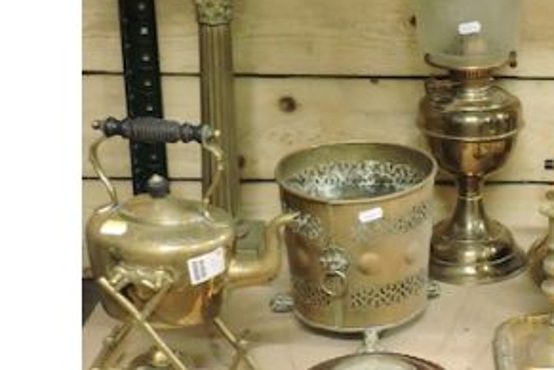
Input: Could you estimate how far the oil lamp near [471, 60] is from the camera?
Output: About 7.2 feet.
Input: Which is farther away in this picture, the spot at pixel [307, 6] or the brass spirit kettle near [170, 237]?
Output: The spot at pixel [307, 6].
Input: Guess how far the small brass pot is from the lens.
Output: About 6.7 feet.
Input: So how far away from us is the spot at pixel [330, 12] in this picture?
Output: About 7.5 feet.
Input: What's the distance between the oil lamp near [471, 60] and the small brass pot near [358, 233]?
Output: About 0.9 feet.
